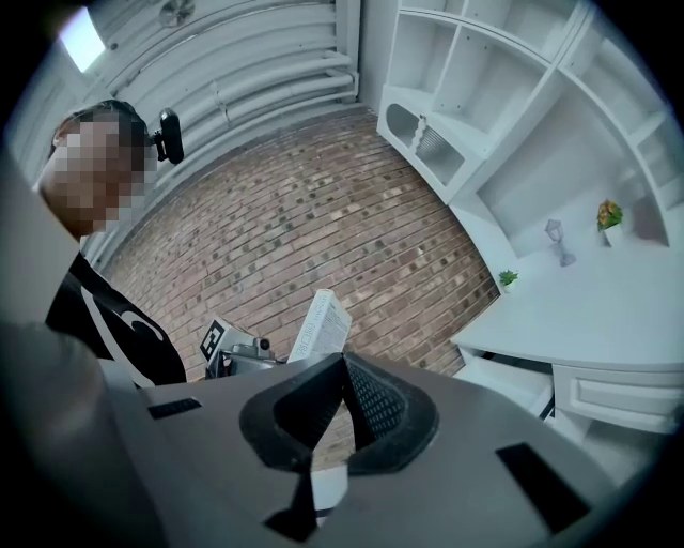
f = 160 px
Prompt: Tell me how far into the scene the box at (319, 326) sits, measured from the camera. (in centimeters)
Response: 15.9

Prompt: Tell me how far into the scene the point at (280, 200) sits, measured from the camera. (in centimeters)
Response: 82.0

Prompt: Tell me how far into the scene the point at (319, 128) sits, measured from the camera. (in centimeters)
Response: 100.0

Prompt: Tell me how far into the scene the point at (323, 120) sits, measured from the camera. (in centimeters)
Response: 103.9

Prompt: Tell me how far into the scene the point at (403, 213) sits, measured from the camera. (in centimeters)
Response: 80.3

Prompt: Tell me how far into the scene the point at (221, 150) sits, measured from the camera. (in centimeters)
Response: 95.6

